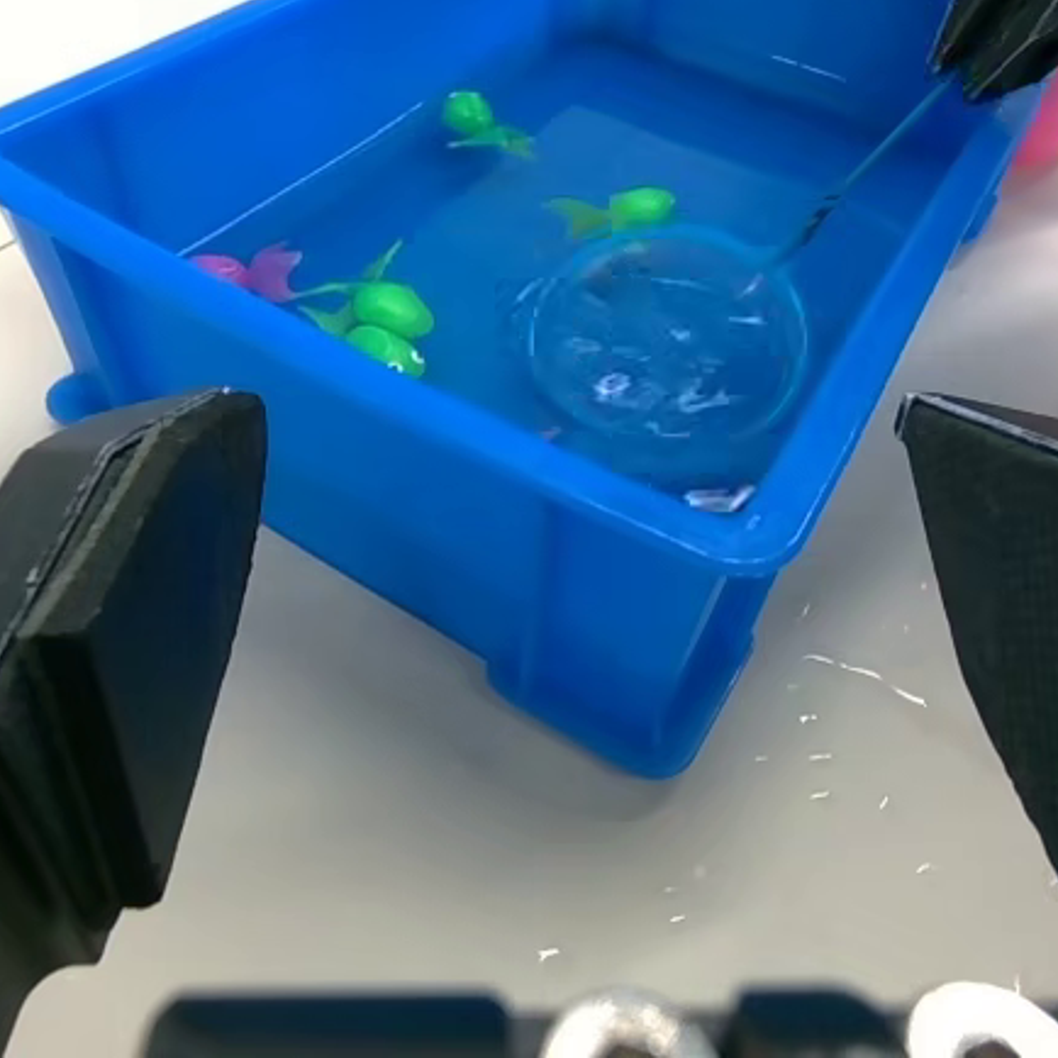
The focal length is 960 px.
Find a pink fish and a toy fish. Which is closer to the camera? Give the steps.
Pink fish: pixel (271, 266), depth ≈ 26.6 cm
Toy fish: pixel (639, 205), depth ≈ 30.7 cm
Depths: 26.6 < 30.7
Closer: pink fish
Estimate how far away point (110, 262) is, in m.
0.18
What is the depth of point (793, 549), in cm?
14.8
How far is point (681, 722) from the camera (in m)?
0.20
